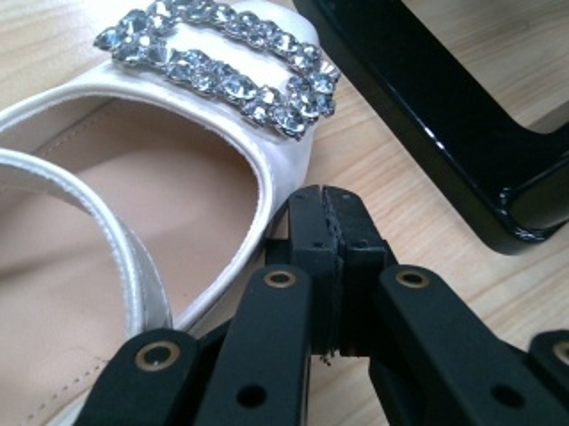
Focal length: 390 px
Q: For this image, determine the depth of the rhinestone buckle @ (226,71). (Unit: millimetres) Digits only.
A: 95
Q: Work out whether the point at (212,160) or the point at (335,260) is the more distant one.
A: point at (212,160)
Q: Tell me how far into the scene the white flat shoe @ (84,258) sits, measured from the camera. (Unit: millimetres) Digits only.
A: 111
Q: Determine whether the point at (541,155) or the point at (409,325) is closer to the camera.
A: point at (409,325)
Q: Work out which of the point at (152,238) and the point at (313,260) is closer to the camera.
A: point at (313,260)
